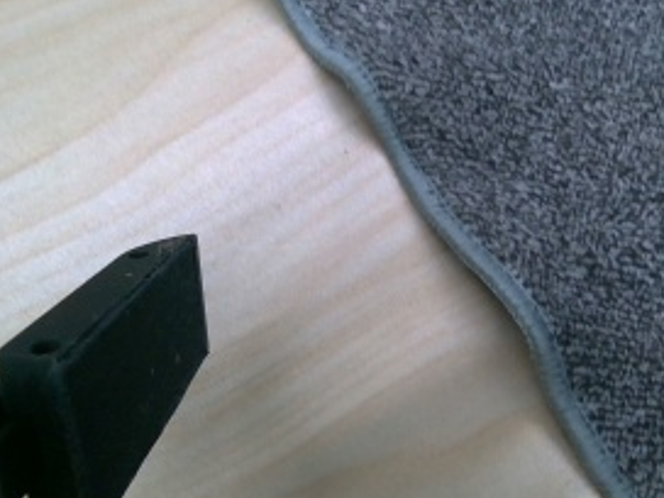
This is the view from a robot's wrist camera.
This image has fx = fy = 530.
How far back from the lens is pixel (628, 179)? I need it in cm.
12.7 centimetres.
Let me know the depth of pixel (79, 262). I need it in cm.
12.8 centimetres.
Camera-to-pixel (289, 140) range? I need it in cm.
13.4 centimetres.
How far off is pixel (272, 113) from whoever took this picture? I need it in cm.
13.7 centimetres.
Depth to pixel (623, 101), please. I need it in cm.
13.3 centimetres.
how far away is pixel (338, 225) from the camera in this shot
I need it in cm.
12.8 centimetres.
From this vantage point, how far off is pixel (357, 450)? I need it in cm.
11.4 centimetres.
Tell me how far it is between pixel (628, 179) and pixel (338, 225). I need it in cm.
7.5 centimetres.
